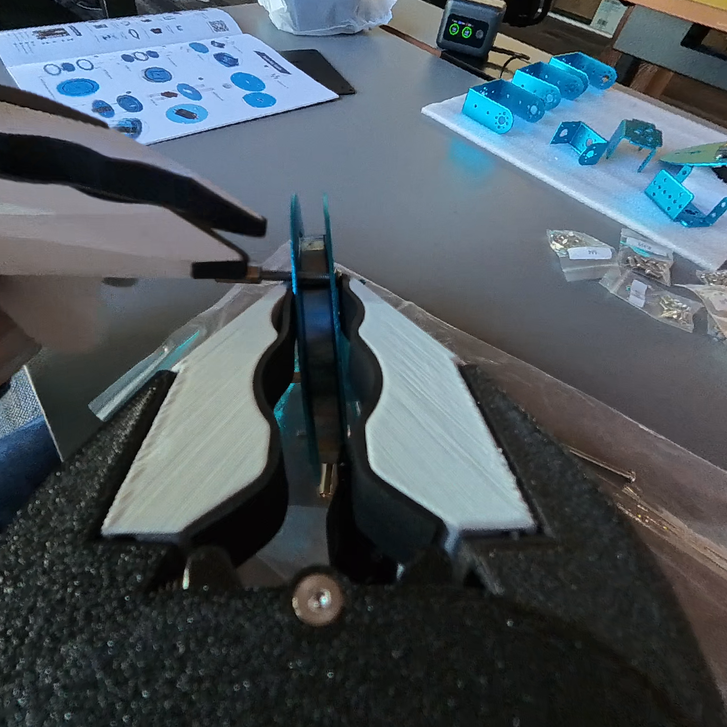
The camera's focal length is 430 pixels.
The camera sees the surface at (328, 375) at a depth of 130 mm.
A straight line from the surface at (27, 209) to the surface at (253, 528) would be 93 mm long.
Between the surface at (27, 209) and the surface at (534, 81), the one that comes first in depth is the surface at (27, 209).
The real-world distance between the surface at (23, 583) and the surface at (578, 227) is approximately 414 mm.
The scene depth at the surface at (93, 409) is 210 mm.
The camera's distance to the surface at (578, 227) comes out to 371 mm.
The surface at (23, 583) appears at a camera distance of 55 mm.
